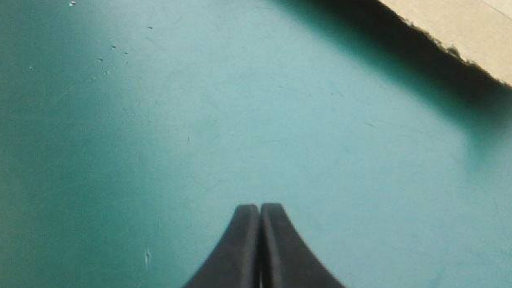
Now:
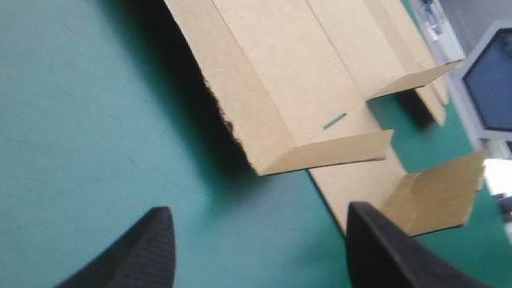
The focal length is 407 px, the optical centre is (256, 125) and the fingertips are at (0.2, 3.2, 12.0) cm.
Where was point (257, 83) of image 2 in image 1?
out of view
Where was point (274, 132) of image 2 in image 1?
[509, 37]
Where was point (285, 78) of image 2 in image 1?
out of view
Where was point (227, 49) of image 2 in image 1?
out of view
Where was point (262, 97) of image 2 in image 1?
[477, 8]
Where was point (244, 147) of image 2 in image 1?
[481, 65]
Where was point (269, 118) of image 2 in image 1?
[496, 25]
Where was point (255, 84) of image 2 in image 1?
out of view
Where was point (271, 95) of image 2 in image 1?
[486, 1]
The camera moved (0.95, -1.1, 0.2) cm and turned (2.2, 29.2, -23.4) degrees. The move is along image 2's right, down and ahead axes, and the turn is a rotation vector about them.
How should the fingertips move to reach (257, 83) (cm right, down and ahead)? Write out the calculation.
Same point in image 1: out of view, so can't triangulate
Depth ≈ 33.1 cm
Right of the camera = (x − centre x) × depth ÷ focal length = (257 − 256) × 33.1 ÷ 407 = 0.1 cm
Down from the camera = (y − centre y) × depth ÷ focal length = (83 − 125) × 33.1 ÷ 407 = -3.4 cm
Offset = (right, down, depth) − fingertips = (0.1, -3.4, 33.1) − (0.2, 3.2, 12.0) = (-0.1, -6.6, 21.1) cm
Between the fingers? no
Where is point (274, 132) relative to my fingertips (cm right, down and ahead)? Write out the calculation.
Same point in image 1: (509, 37)
Lens distortion: small, but the parallax is too slight for a reliable depth
Depth ≈ 31.5 cm
Right of the camera = (x − centre x) × depth ÷ focal length = (274 − 256) × 31.5 ÷ 407 = 1.4 cm
Down from the camera = (y − centre y) × depth ÷ focal length = (132 − 125) × 31.5 ÷ 407 = 0.5 cm
Offset = (right, down, depth) − fingertips = (1.4, 0.5, 31.5) − (0.2, 3.2, 12.0) = (1.2, -2.7, 19.5) cm
Between the fingers? no
